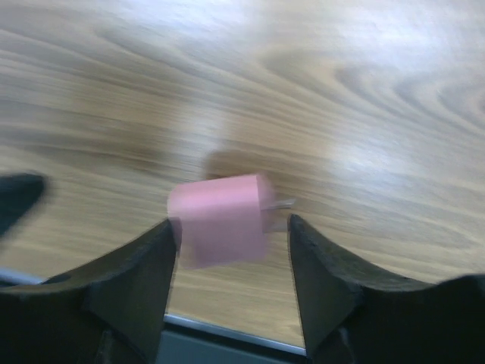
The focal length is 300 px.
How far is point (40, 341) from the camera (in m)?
0.05
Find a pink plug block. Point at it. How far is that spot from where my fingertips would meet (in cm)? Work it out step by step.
Where the fingertips would meet: at (233, 223), depth ≈ 14.9 cm
Pink plug block: at (220, 216), depth ≈ 13.9 cm
Ahead = object depth - fingertip depth = 13.9 - 14.9 = -1.0 cm
Right of the fingertips ≈ -0.6 cm
Down from the fingertips ≈ -0.4 cm
Straight-line distance = √(ahead² + right² + down²) = √((-1.0)² + (-0.6)² + (-0.4)²) = 1.2 cm
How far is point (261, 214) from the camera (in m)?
0.14
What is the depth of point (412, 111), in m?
0.15
